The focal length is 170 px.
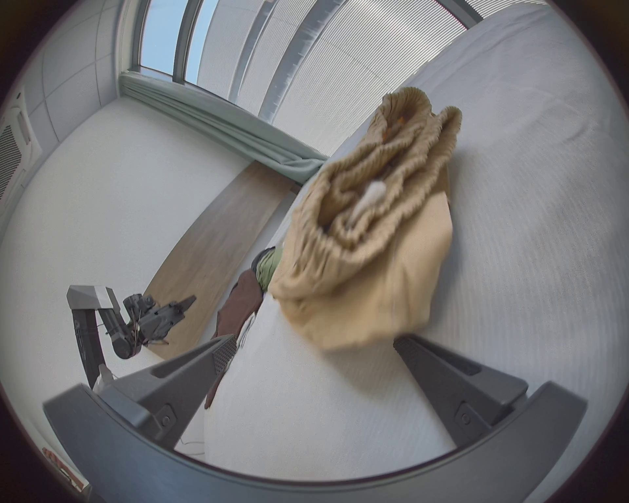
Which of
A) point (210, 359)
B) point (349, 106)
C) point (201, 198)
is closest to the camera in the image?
point (210, 359)

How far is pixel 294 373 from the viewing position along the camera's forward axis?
129 millimetres

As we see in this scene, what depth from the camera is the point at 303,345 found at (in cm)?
14.4

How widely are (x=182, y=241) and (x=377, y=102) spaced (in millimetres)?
1397

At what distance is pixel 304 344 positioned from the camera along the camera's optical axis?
14.4 cm

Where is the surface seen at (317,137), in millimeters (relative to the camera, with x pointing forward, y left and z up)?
(1049, -23, 799)

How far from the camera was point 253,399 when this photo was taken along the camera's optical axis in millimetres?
161

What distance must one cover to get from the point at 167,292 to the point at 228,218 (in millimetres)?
573

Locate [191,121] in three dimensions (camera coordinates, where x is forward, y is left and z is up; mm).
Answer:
(986, 1007, 1072)

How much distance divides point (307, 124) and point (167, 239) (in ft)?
3.799

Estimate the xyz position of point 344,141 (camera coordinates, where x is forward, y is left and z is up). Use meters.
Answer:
(1.004, -0.204, 0.739)

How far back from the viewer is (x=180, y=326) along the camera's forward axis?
694 mm

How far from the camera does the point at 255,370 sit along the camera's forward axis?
20.2 centimetres

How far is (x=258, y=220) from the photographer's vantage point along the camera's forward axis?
1104 mm

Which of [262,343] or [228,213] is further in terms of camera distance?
[228,213]

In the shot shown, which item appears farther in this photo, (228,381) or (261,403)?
(228,381)

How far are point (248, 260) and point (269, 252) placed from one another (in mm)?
568

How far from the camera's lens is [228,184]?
43.60 inches

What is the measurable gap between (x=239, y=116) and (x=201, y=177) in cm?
51.0

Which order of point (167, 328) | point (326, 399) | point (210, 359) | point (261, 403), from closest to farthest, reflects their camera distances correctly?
point (210, 359) < point (326, 399) < point (261, 403) < point (167, 328)

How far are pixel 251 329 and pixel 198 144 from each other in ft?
4.963

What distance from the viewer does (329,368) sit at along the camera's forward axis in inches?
3.99

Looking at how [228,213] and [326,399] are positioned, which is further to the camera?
[228,213]
